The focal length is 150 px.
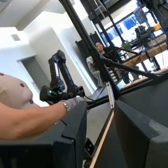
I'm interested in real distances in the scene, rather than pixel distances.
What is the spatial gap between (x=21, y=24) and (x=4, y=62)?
141.2cm

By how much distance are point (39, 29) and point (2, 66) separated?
59.56 inches

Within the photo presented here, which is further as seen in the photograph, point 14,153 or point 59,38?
point 59,38

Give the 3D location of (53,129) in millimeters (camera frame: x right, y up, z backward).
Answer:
(-13, -20, -67)

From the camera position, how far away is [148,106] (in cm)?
58.6

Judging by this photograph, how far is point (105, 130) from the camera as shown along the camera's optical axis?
61.1 cm

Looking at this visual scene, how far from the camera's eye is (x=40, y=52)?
467.4 centimetres

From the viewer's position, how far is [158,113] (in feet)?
1.65

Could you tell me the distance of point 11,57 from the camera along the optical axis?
4063 mm

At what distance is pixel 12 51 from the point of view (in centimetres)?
415.2

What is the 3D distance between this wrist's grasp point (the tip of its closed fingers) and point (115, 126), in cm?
52.1

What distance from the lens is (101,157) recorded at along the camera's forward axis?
18.56 inches

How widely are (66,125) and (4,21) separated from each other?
4.83 meters

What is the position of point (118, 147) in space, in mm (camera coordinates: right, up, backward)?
(107, -197, -469)

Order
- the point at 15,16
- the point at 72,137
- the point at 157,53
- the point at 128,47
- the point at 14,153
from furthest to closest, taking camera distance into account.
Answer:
the point at 15,16
the point at 128,47
the point at 157,53
the point at 72,137
the point at 14,153

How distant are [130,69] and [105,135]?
0.38m

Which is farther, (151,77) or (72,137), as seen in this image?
(151,77)

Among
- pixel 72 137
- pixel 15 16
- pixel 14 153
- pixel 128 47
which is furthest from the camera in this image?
pixel 15 16

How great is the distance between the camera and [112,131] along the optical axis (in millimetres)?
570

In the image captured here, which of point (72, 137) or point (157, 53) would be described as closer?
point (72, 137)

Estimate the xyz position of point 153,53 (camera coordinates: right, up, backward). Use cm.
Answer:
(76.7, 33.3, -164.6)

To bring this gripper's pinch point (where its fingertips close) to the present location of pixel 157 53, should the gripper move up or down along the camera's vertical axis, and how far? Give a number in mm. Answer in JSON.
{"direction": "up", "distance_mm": 352}

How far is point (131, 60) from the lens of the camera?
5.788 ft

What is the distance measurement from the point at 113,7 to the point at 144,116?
4813mm

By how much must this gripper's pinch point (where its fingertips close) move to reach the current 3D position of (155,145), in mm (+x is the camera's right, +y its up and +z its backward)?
(11, -4, 55)

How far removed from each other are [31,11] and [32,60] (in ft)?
4.59

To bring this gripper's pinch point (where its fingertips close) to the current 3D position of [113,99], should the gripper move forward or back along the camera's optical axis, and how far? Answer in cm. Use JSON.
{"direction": "forward", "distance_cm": 66.3}
